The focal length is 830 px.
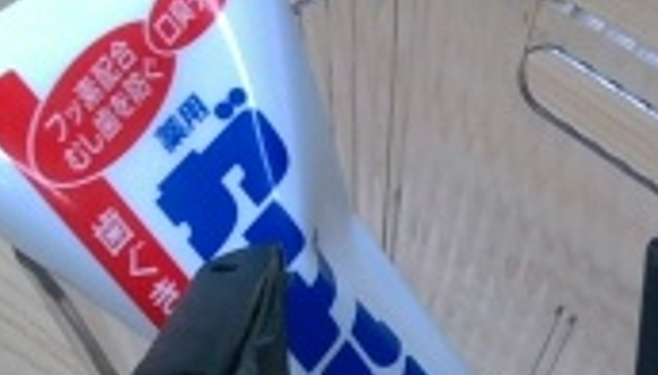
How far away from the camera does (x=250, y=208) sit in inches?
3.76

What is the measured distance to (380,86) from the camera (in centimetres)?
16.8

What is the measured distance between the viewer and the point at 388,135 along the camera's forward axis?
178 millimetres

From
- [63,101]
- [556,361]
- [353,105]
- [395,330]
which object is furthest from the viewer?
[556,361]

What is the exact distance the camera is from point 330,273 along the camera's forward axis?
0.329 feet

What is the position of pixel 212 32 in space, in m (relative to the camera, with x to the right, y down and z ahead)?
(-0.012, -0.017, 0.093)

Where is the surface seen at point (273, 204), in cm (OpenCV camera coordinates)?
(-0.6, 0.2, 9.6)

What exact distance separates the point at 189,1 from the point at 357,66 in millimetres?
75

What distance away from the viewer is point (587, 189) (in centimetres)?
15.6

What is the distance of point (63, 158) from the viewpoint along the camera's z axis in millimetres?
88

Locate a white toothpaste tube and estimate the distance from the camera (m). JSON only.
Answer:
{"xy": [162, 112], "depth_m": 0.092}

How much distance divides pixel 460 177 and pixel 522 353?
5.0 cm

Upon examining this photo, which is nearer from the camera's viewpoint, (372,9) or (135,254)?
(135,254)

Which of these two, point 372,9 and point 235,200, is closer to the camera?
point 235,200

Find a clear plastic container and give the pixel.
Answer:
(656, 147)

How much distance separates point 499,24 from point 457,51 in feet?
0.037

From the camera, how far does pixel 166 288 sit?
0.093 meters

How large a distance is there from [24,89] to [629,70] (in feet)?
0.310

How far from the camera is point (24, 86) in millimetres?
86
